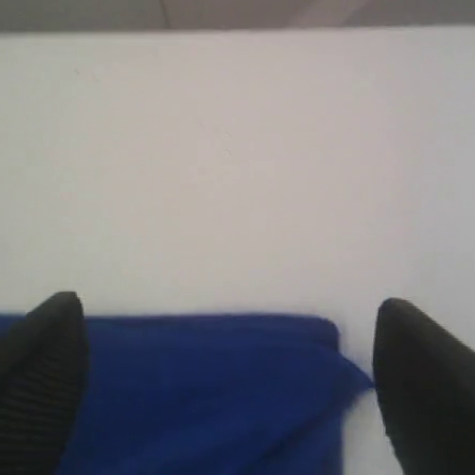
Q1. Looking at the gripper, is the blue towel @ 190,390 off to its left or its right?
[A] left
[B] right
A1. [A]

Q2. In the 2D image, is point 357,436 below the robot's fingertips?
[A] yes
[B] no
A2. [A]

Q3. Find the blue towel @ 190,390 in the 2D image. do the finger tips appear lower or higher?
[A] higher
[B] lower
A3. [A]

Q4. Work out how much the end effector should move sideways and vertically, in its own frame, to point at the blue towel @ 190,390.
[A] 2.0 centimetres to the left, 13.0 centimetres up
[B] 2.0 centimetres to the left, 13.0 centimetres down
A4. [B]

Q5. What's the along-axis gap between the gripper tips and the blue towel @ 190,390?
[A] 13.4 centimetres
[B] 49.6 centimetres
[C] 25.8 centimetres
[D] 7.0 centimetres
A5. [A]

